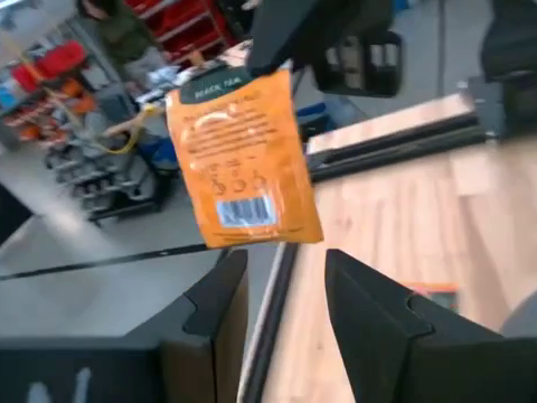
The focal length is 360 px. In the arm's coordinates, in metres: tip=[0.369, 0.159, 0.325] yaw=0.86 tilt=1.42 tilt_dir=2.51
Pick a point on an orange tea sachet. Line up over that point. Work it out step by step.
Orange tea sachet: at (244, 157)
Going straight down, the gripper lands: below the picture
Gap right in the picture ≈ -0.006 m
Gap up in the picture ≈ 0.049 m
Picture right, in the arm's axes = (cos(yaw), sin(yaw)) = (cos(0.86), sin(0.86)) = (0.652, 0.758)
Picture up, in the arm's axes = (-sin(yaw), cos(yaw)) = (-0.758, 0.652)
Move = gap right × picture right + gap up × picture up = -0.006 × (0.652, 0.758) + 0.049 × (-0.758, 0.652) = (-0.041, 0.027) m
Goal = tip + move = (0.369, 0.159) + (-0.041, 0.027) = (0.328, 0.186) m
Length of the move = √((-0.041)² + 0.027²) = 0.049 m
Lined up already (within 0.02 m)? 0.049 ≥ 0.02, so no
